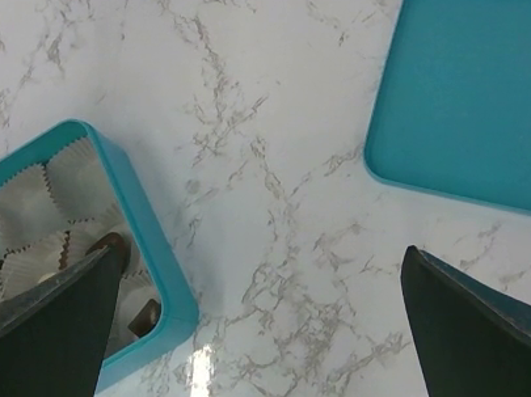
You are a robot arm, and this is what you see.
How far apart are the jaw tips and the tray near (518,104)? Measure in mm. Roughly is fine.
305 mm from the fingertips.
